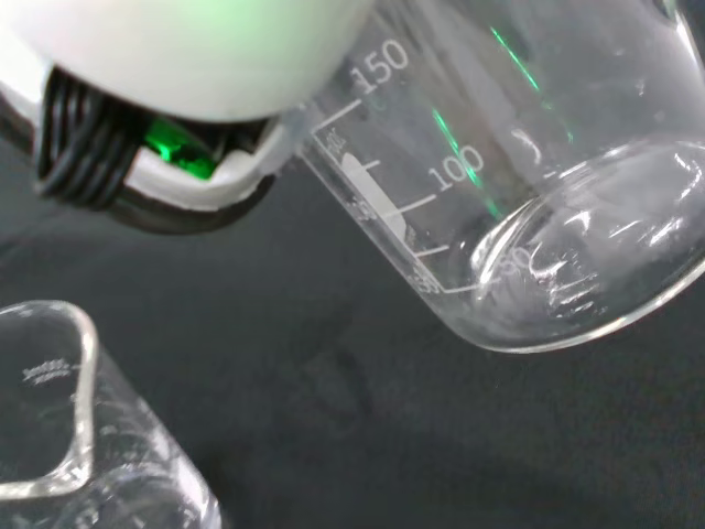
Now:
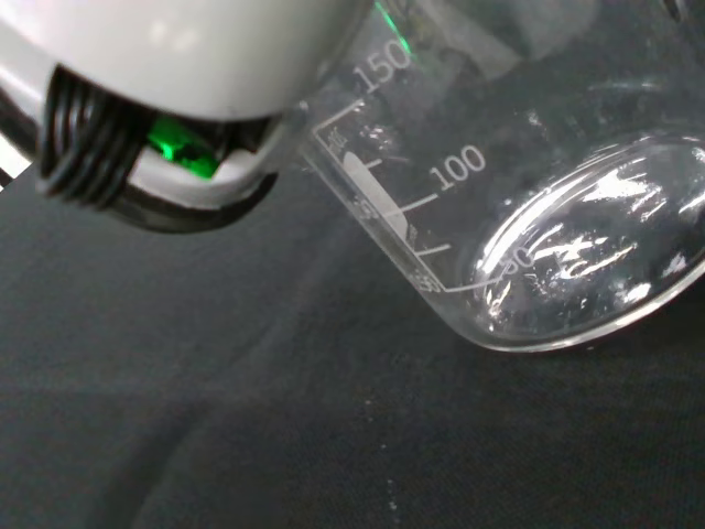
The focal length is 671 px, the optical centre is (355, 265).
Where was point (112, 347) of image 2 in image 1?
[272, 239]
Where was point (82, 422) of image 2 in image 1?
[268, 282]
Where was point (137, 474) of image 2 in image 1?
[327, 317]
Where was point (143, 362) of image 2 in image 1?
[304, 254]
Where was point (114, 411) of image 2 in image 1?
[292, 280]
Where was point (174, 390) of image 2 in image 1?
[337, 276]
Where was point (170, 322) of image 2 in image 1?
[317, 233]
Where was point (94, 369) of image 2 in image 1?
[262, 251]
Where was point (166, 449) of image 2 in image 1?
[343, 307]
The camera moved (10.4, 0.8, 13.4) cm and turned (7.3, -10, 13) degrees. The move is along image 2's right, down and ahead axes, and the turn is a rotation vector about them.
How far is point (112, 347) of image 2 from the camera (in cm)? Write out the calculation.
Match in image 1: (272, 239)
Lens distortion: small
Without the rotation = (272, 239) rotated by (-7.3, 10, -13) degrees = (395, 330)
Parallax in x = 395 - 112 = 283 px
Pixels from centre = 395 - 355 = 40 px
Depth = (focal length * move right - pixels from centre * move ahead) / parallax = (671 * 10.4 - 40 * 13.4) / 283 = (6978.4 - 536) / 283 = 6442.4 / 283 = 22.8 cm
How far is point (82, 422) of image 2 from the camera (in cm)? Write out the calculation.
Match in image 1: (268, 282)
Lens distortion: small
Without the rotation = (268, 282) rotated by (-7.3, 10, -13) degrees = (400, 373)
Parallax in x = 400 - 82 = 318 px
Pixels from centre = 400 - 355 = 45 px
Depth = (focal length * move right - pixels from centre * move ahead) / parallax = (671 * 10.4 - 45 * 13.4) / 318 = (6978.4 - 603) / 318 = 6375.4 / 318 = 20.0 cm
